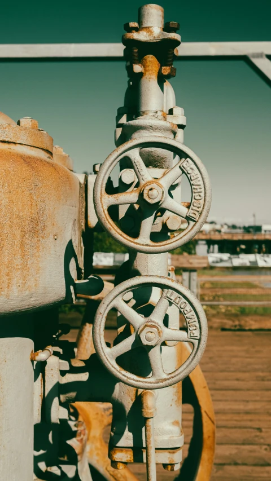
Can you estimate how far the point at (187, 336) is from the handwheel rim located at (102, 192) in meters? 0.29 m.
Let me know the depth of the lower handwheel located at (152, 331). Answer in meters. 1.25 m.
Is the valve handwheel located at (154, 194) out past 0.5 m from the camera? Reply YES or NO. YES.
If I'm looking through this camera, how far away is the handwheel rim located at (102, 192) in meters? 1.24 m.
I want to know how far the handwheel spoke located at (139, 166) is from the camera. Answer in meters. 1.26 m.
